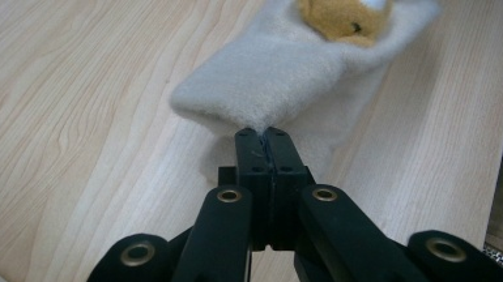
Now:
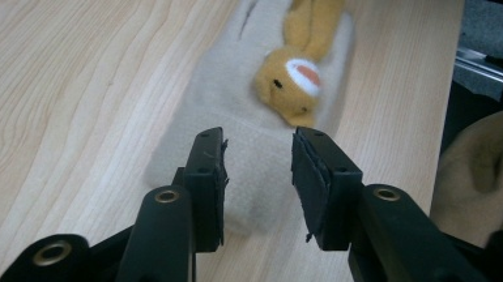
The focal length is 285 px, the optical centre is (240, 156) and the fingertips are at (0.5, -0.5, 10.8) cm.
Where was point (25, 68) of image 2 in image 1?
[96, 69]
